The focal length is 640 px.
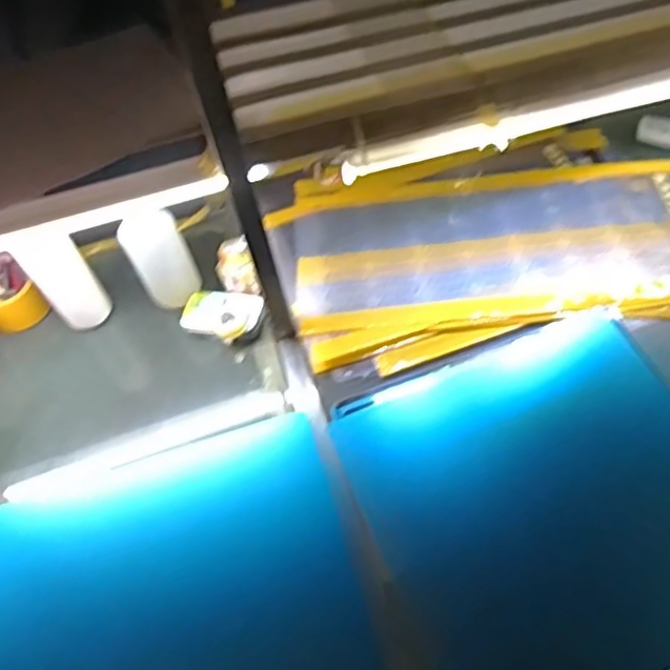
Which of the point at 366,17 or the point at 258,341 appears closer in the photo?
the point at 366,17

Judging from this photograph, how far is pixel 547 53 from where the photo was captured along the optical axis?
71.3cm

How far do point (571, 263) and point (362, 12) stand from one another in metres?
0.45

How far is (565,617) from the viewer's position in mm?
803

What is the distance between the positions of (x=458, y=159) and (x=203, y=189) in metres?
0.43

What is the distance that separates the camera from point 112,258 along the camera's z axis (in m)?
0.97

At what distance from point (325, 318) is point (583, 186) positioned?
477 millimetres

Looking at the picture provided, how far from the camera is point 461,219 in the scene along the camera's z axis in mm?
1015

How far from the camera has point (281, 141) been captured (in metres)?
0.68

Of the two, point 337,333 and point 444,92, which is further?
point 337,333

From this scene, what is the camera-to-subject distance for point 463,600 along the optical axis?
0.87m

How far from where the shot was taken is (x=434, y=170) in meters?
1.05

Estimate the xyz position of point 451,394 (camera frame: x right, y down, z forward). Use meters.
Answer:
(0.179, 0.092, 0.959)

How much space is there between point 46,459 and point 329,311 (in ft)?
1.37

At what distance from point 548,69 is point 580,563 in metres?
0.63

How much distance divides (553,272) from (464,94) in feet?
1.06

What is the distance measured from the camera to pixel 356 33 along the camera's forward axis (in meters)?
0.76

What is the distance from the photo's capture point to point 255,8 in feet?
2.65

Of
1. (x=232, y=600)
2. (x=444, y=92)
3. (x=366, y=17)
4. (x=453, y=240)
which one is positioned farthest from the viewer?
(x=453, y=240)

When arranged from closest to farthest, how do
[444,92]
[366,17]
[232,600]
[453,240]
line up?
[444,92] → [366,17] → [232,600] → [453,240]

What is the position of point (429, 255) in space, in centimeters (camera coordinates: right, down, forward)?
(14.2, -11.9, 94.0)

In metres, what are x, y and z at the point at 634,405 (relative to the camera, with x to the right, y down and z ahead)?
(0.430, 0.101, 0.880)
